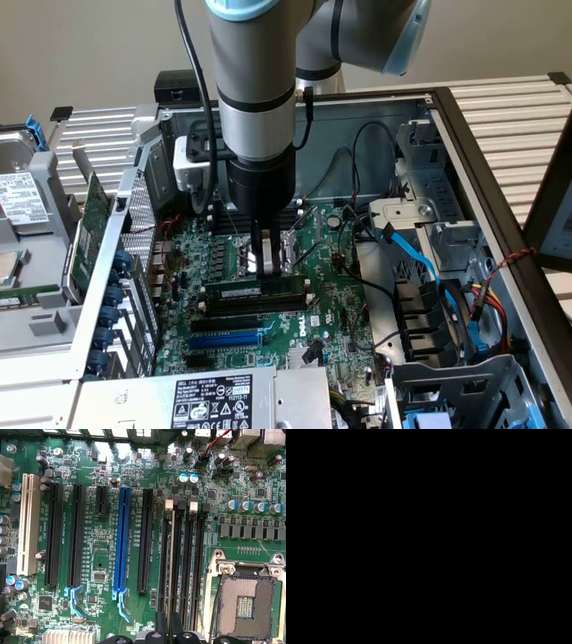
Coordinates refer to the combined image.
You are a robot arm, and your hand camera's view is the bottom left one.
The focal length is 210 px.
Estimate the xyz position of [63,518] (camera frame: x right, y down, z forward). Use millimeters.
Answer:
(-72, -17, 197)

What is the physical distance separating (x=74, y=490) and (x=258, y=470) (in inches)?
6.62

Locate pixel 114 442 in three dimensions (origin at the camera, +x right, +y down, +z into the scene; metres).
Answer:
(-0.026, -0.086, 0.197)

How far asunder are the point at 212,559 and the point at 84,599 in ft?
0.403

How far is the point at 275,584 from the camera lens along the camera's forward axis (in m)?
0.193

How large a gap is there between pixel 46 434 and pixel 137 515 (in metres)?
0.109

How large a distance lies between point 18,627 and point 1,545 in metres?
0.076

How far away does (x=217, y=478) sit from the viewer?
0.195 m

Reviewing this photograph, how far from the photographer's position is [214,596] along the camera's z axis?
0.193 metres

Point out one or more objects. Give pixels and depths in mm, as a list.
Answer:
- ram (172, 547): 191 mm
- CPU socket (249, 603): 192 mm

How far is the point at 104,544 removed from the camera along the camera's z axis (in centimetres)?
19.7

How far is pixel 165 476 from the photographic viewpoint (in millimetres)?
196

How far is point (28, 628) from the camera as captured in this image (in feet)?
0.646

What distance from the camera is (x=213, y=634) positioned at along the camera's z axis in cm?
19.2

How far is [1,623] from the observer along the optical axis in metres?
0.186
